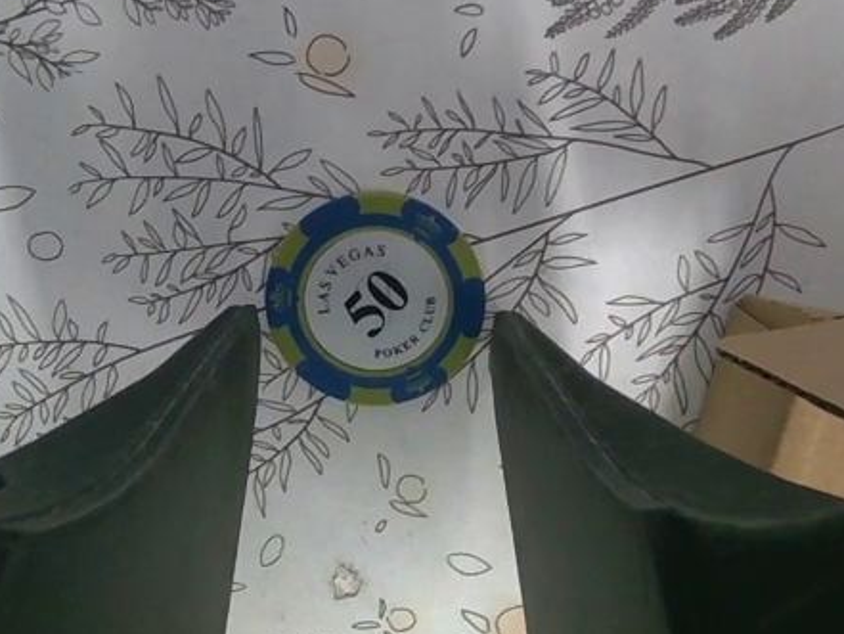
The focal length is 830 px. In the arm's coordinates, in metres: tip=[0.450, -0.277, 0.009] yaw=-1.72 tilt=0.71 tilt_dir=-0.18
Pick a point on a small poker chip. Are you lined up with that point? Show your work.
Small poker chip: pixel (374, 286)
Spot straight below the gripper: (380, 323)
Offset right in the picture ≈ -0.001 m
Offset up in the picture ≈ 0.008 m
Picture right, in the arm's axes = (cos(yaw), sin(yaw)) = (cos(-1.72), sin(-1.72)) = (-0.149, -0.989)
Picture up, in the arm's axes = (-sin(yaw), cos(yaw)) = (0.989, -0.149)
Move = offset right × picture right + offset up × picture up = -0.001 × (-0.149, -0.989) + 0.008 × (0.989, -0.149) = (0.008, 0.000) m
Goal = tip + move = (0.450, -0.277) + (0.008, 0.000) = (0.458, -0.277) m
Distance to move = √(0.008² + 0.000²) = 0.008 m
Lined up (within 0.02 m)? 0.008 < 0.02, so yes
